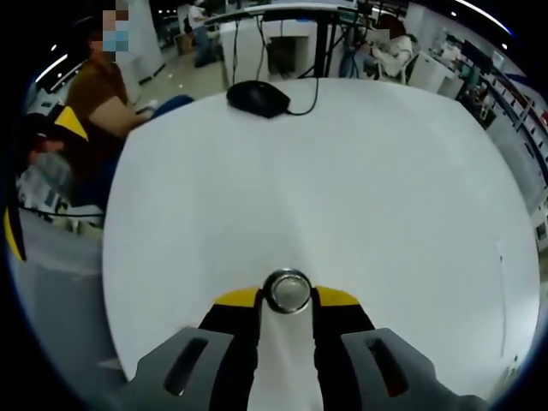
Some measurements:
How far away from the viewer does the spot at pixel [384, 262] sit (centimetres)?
Close to 14.7 cm.
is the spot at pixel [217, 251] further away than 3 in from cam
Yes
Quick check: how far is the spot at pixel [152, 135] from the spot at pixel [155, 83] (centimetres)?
Roughly 386.2 cm.
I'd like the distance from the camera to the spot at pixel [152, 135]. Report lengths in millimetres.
241 mm.
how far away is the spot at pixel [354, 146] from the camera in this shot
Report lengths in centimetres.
The camera is 21.2 cm from the spot at pixel [354, 146].
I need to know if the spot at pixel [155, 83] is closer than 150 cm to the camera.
No
